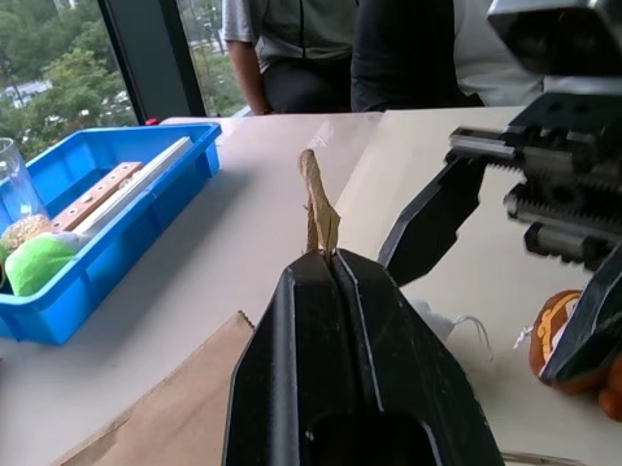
Question: Checking: how far is pixel <38, 247> from my camera right now in mm? Just the number.
Answer: 446

Question: Quick one: depth of pixel <147, 297> in mm? Just the number.
Answer: 459

Question: Estimate how far from the lens pixel <320, 353> is. Report lengths in mm. Just the number.
Answer: 65

Question: What distance separates pixel <457, 199> from the camera in mm? Just the number.
Answer: 216

Question: How far is pixel <455, 160> away from pixel <147, 297> in mm? Just the number.
Answer: 332

Question: Could you work out the distance between pixel <457, 199> and pixel <103, 240> in mm? Just the number.
Answer: 340

Question: 400 millimeters — is pixel <368, 127> closer than that to the camera?
Answer: Nope.

Question: How far is pixel <38, 247> from pixel <368, 127> in mm? Just the number.
Answer: 451

